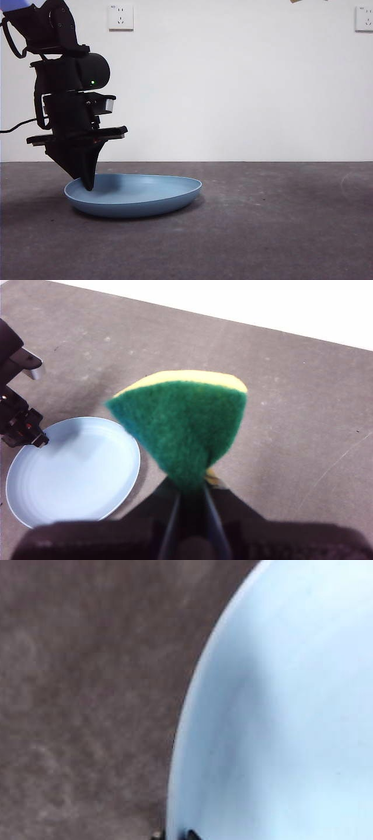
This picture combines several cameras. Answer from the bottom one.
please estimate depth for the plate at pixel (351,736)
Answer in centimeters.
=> 15.1
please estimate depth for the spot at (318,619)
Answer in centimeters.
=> 14.9
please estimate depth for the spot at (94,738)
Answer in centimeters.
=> 14.8
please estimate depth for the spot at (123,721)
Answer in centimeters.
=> 14.9
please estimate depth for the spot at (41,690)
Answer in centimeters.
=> 14.7
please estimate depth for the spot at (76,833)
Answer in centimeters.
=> 14.7
